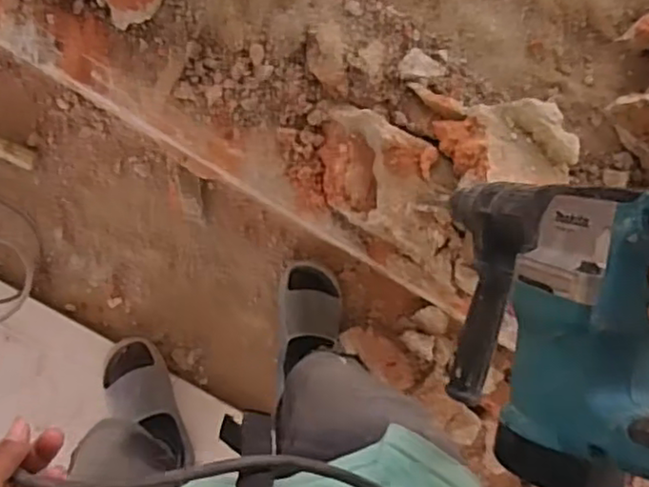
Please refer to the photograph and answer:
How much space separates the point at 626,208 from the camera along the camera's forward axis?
0.45 m

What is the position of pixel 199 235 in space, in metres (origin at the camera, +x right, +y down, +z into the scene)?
(-0.236, -0.016, 1.214)

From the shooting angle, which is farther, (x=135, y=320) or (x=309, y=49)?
(x=135, y=320)

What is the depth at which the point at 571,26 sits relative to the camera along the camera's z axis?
0.98 m

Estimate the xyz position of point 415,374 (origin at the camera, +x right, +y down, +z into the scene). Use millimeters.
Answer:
(163, 238, 1266)

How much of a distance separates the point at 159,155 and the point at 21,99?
0.897ft

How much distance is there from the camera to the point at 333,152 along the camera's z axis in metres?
0.95

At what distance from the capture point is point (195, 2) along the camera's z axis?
88.6 centimetres

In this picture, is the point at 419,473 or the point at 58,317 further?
the point at 58,317

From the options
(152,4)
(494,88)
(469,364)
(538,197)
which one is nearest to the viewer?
(538,197)

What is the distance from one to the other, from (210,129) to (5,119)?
47.5 centimetres

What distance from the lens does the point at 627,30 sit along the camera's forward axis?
3.194ft

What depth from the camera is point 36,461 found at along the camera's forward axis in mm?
470

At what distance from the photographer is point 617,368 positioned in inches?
18.53

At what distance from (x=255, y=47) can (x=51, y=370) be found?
2.241 ft

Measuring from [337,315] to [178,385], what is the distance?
32.0 cm

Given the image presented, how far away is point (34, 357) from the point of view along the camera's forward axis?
1144 mm

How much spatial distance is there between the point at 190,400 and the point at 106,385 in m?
0.15

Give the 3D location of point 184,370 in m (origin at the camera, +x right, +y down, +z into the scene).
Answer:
(-0.262, 0.231, 1.217)

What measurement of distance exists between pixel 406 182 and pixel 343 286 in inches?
15.31

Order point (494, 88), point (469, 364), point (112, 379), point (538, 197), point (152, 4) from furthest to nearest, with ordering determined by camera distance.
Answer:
point (112, 379)
point (494, 88)
point (152, 4)
point (469, 364)
point (538, 197)

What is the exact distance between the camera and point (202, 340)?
1.23 meters
